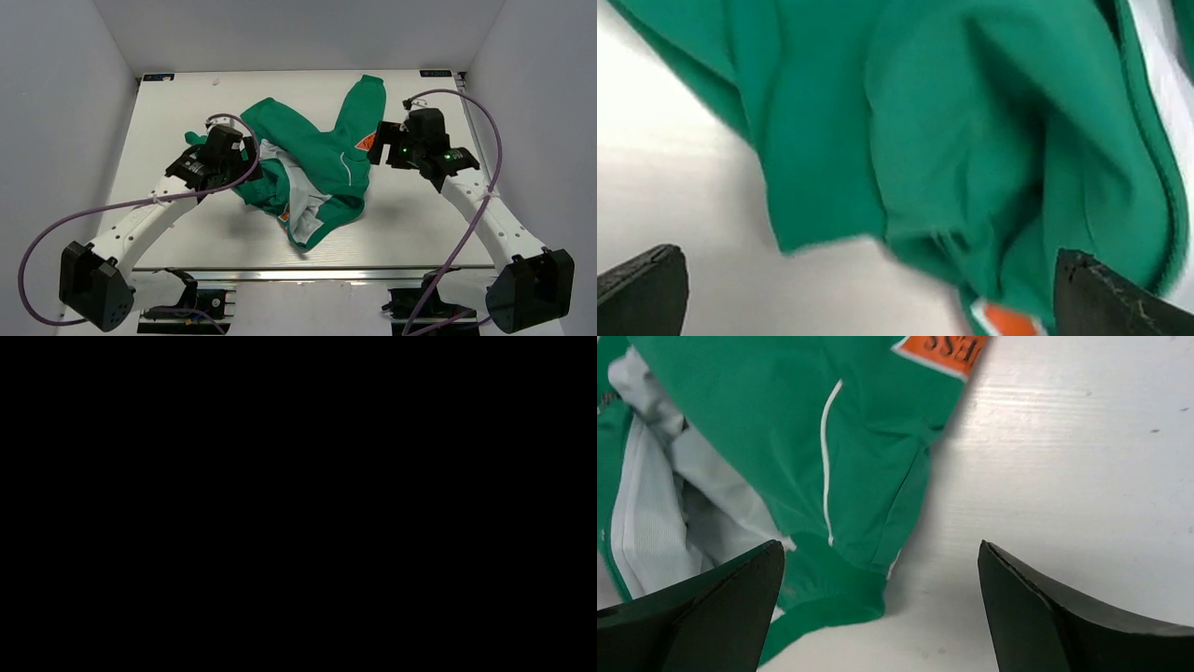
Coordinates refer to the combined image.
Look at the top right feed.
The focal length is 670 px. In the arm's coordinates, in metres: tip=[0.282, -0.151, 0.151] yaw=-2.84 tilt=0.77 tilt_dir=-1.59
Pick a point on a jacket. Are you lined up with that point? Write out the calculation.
Jacket: pixel (953, 29)
Spot straight below the gripper: (794, 183)
Gap right in the picture: about 0.046 m
Gap up in the picture: about 0.056 m
Picture right, in the arm's axes = (cos(yaw), sin(yaw)) = (cos(-2.84), sin(-2.84)) = (-0.955, -0.297)
Picture up, in the arm's axes = (-sin(yaw), cos(yaw)) = (0.297, -0.955)
Move = gap right * picture right + gap up * picture up = 0.046 * (-0.955, -0.297) + 0.056 * (0.297, -0.955) = (-0.027, -0.067) m
Target = tip + move = (0.282, -0.151) + (-0.027, -0.067) = (0.255, -0.218) m
Length of the move = sqrt((-0.027)^2 + (-0.067)^2) = 0.072 m
Lined up (within 0.02 m)? 0.072 >= 0.02, so no
